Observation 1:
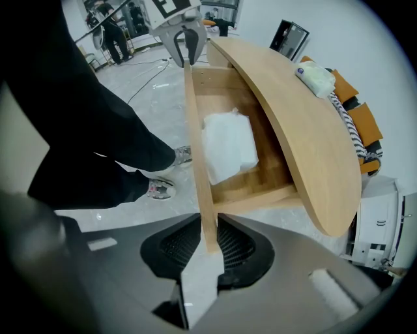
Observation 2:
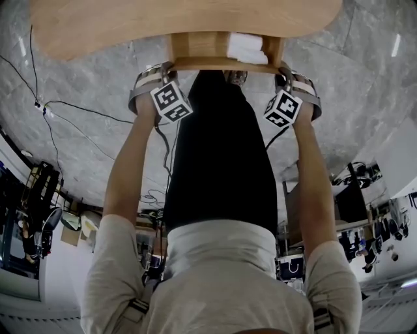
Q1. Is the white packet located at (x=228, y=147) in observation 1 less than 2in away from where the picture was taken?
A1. no

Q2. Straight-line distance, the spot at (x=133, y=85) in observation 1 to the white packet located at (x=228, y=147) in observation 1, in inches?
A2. 54.7

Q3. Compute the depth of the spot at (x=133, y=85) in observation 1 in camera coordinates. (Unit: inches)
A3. 29.8

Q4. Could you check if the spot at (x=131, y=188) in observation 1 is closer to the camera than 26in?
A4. yes

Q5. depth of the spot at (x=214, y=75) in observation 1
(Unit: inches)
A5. 8.7

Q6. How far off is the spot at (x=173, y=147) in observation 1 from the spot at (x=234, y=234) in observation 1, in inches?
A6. 23.0

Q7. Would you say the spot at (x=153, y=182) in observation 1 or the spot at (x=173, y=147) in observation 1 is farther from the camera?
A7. spot at (x=173, y=147) in observation 1

